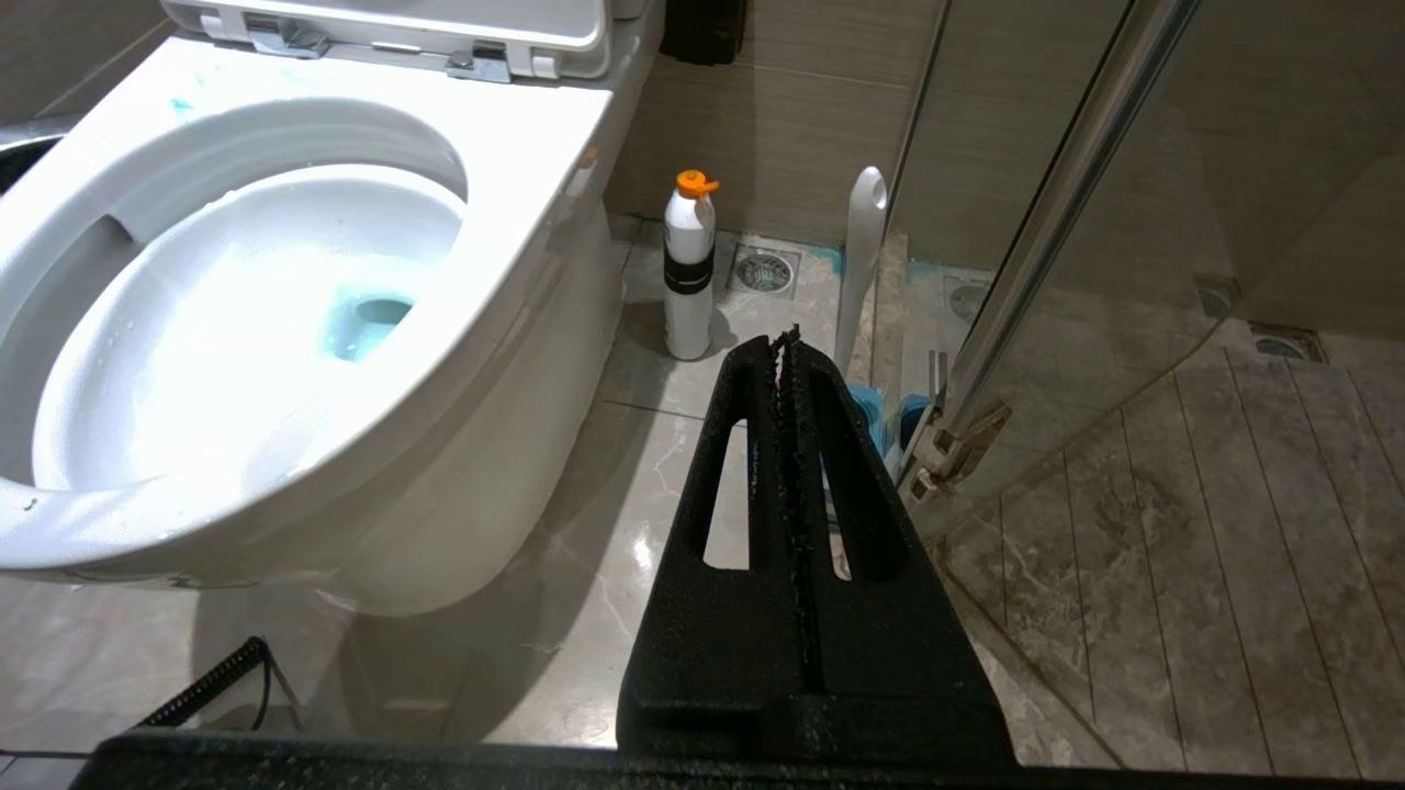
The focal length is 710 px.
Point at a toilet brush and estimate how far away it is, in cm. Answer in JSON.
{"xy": [861, 235], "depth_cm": 52.2}
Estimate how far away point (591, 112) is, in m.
0.581
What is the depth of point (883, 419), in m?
0.700
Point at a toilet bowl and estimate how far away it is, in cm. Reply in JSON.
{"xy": [517, 144], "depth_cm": 55.6}
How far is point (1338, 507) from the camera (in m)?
0.797
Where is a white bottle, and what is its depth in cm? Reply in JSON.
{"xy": [688, 275], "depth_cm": 81.9}
